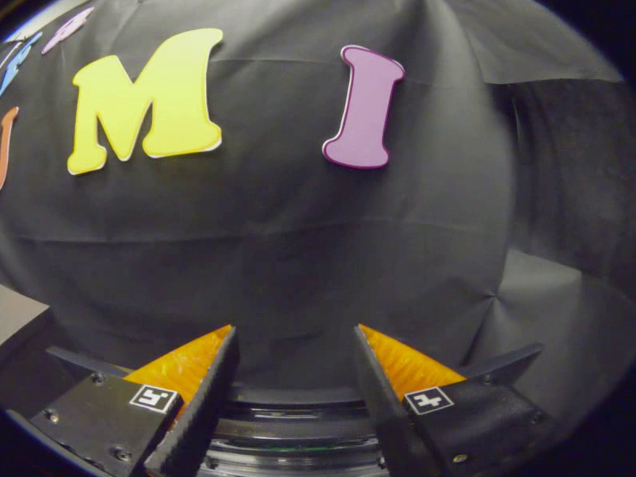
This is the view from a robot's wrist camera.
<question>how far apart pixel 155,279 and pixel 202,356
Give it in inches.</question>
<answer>19.1 in</answer>
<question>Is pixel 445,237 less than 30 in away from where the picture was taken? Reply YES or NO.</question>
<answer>YES</answer>
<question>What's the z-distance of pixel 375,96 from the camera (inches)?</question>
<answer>16.2 in</answer>
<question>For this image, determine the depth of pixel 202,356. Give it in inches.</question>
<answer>4.0 in</answer>
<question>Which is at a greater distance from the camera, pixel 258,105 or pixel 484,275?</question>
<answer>pixel 484,275</answer>
